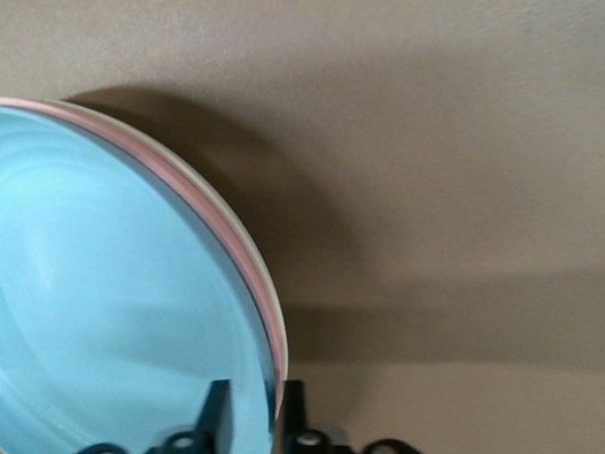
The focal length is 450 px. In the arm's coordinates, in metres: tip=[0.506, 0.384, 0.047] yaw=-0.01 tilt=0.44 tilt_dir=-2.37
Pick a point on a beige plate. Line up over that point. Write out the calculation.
Beige plate: pixel (225, 210)
Spot straight below the gripper: (269, 378)
Error right in the image ≈ -0.013 m
Error up in the image ≈ 0.070 m
Image right, in the arm's axes = (cos(yaw), sin(yaw)) = (cos(-0.01), sin(-0.01)) = (1.000, -0.010)
Image up, in the arm's axes = (-sin(yaw), cos(yaw)) = (0.010, 1.000)
Move = error right × image right + error up × image up = -0.013 × (1.000, -0.010) + 0.070 × (0.010, 1.000) = (-0.012, 0.070) m
Target = tip + move = (0.506, 0.384) + (-0.012, 0.070) = (0.494, 0.454) m
Length of the move = √((-0.012)² + 0.070²) = 0.071 m
Lined up before the move (within 0.02 m)? 0.071 ≥ 0.02, so no
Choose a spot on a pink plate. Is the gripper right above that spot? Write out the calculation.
Pink plate: pixel (243, 256)
Spot straight below the gripper: (269, 378)
Error right in the image ≈ -0.005 m
Error up in the image ≈ 0.057 m
Image right, in the arm's axes = (cos(yaw), sin(yaw)) = (cos(-0.01), sin(-0.01)) = (1.000, -0.010)
Image up, in the arm's axes = (-sin(yaw), cos(yaw)) = (0.010, 1.000)
Move = error right × image right + error up × image up = -0.005 × (1.000, -0.010) + 0.057 × (0.010, 1.000) = (-0.004, 0.057) m
Target = tip + move = (0.506, 0.384) + (-0.004, 0.057) = (0.502, 0.441) m
Length of the move = √((-0.004)² + 0.057²) = 0.057 m
Lined up (within 0.02 m)? 0.057 ≥ 0.02, so no
